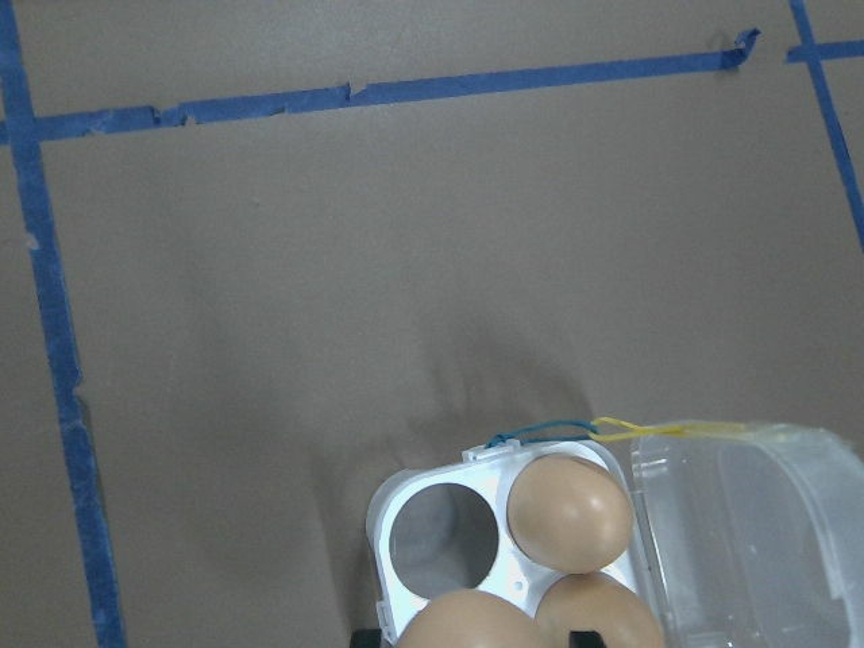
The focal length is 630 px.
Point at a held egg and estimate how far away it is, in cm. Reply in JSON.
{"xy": [466, 625], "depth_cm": 15.8}
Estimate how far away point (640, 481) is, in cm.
25.4
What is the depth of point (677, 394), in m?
0.301
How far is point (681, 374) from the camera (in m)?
0.303
